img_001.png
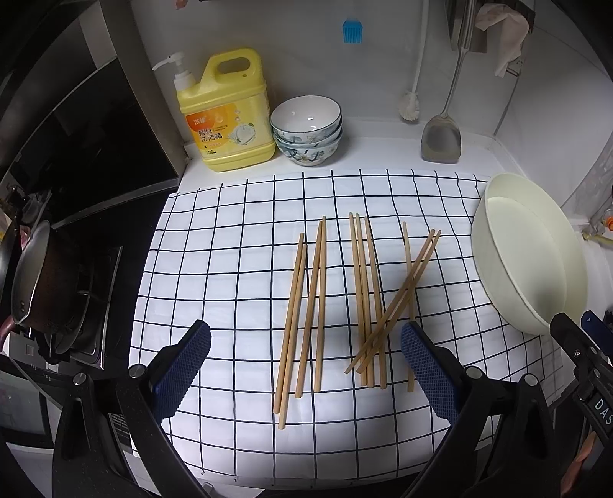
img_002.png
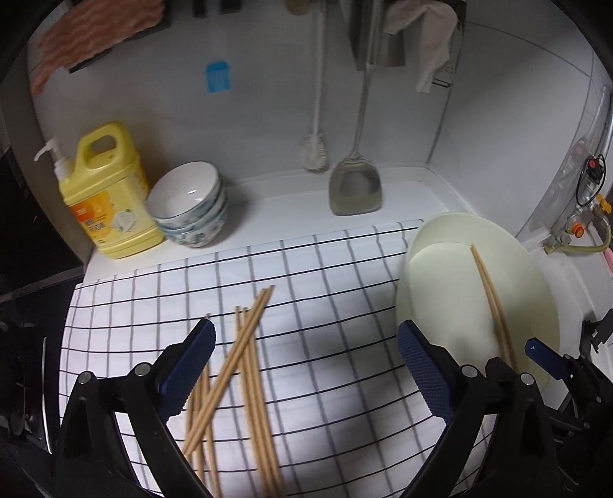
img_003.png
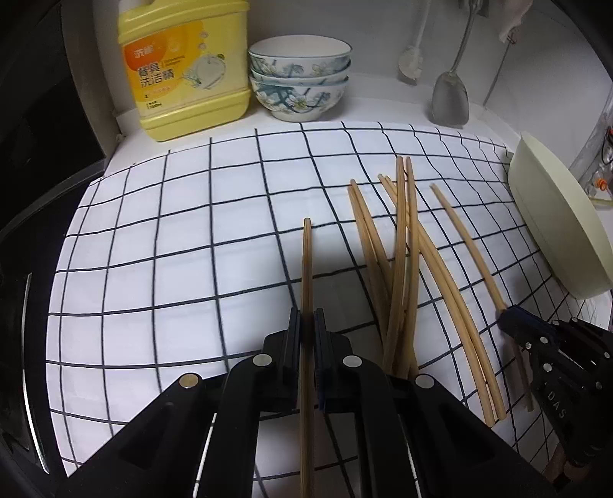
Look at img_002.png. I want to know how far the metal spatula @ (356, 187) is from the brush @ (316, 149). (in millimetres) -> 93 millimetres.
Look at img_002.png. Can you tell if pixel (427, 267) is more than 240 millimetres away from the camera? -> Yes.
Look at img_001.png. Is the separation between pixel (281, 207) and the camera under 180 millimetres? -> No.
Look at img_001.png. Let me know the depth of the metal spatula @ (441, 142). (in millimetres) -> 356 millimetres.
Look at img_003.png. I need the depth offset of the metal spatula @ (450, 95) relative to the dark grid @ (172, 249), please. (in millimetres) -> 104 millimetres.
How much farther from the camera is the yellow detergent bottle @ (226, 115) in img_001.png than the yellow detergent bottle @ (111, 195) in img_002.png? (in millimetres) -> 69 millimetres.
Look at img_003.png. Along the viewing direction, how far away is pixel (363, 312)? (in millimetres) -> 143 millimetres.
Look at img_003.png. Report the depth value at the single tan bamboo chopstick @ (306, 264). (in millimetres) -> 154 millimetres.
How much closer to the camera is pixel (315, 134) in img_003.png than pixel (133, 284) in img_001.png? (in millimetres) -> 98 millimetres.
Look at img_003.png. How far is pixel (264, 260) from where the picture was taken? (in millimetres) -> 156 millimetres.
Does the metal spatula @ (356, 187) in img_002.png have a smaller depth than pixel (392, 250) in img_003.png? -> No.
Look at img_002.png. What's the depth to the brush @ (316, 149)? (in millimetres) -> 361 millimetres.
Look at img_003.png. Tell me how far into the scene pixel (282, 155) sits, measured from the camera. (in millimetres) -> 206 millimetres.
